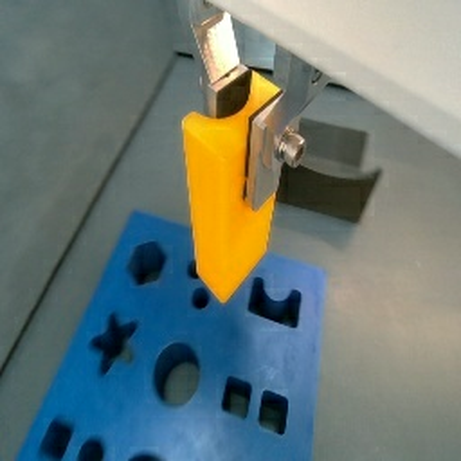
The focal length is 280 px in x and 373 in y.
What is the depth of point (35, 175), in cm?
32.3
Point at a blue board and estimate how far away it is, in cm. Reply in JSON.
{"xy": [253, 357], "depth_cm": 26.1}
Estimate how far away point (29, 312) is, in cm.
33.2
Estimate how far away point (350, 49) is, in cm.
6.6
